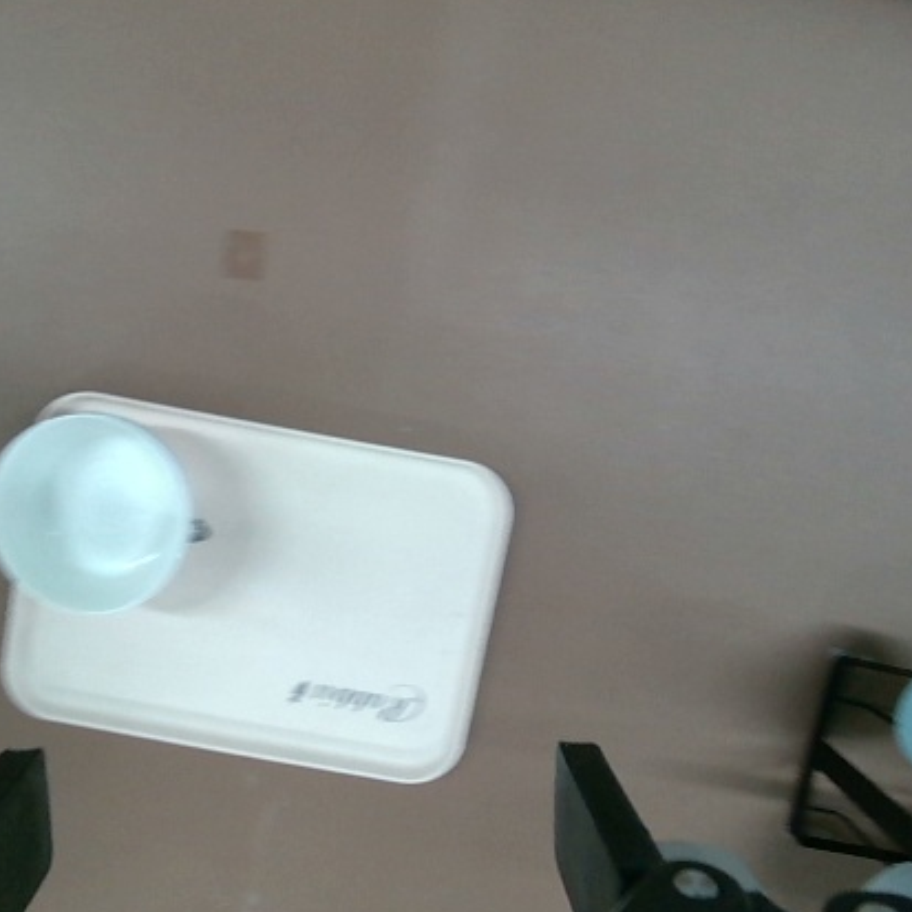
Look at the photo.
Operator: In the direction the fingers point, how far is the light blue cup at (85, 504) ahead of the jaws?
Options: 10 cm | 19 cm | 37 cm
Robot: 37 cm
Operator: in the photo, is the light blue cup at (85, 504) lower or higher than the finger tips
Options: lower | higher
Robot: higher
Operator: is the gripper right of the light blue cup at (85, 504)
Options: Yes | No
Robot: Yes
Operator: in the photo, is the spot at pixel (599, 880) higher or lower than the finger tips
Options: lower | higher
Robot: lower
